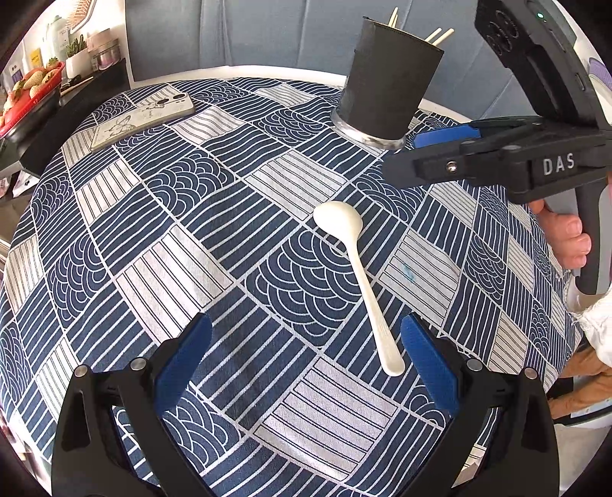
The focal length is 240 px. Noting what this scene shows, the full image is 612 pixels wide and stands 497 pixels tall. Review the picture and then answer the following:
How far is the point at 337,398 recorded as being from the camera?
13.1 cm

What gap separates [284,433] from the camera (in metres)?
0.114

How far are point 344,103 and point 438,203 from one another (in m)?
0.176

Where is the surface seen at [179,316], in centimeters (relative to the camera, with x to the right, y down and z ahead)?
(-8.6, 4.6, 14.0)

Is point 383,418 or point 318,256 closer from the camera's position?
point 383,418

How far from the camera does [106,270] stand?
0.462ft

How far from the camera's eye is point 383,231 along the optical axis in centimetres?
20.7

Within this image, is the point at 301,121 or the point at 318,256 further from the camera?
the point at 301,121

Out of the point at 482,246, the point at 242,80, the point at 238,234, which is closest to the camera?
the point at 238,234

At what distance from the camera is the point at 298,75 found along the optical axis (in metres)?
0.396

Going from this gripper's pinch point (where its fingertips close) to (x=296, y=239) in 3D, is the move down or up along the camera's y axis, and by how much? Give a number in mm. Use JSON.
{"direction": "up", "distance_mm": 42}

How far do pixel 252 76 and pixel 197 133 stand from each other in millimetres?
267

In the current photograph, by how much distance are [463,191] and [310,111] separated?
0.249m

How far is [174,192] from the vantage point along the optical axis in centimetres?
18.9

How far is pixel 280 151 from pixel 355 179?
8.5 centimetres

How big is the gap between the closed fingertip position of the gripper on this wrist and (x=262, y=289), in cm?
4.4

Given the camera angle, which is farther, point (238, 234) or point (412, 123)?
point (412, 123)

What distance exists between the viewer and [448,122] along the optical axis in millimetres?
409

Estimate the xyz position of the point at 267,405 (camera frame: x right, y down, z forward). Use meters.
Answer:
(-0.023, 0.098, 0.123)

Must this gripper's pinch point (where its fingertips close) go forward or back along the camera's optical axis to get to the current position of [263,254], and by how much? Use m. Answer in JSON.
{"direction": "forward", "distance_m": 0.045}

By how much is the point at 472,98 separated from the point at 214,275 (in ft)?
2.327

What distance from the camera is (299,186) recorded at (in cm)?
21.6

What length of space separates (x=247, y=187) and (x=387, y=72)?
20.3cm

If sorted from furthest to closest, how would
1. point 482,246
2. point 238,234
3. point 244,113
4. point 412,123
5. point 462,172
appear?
point 412,123
point 244,113
point 482,246
point 238,234
point 462,172

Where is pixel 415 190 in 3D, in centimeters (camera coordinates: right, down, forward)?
(12.8, -6.7, 24.5)

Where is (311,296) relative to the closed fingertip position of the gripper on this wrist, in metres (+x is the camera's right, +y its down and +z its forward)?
(0.004, -0.001, 0.035)

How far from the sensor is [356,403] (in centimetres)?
13.1
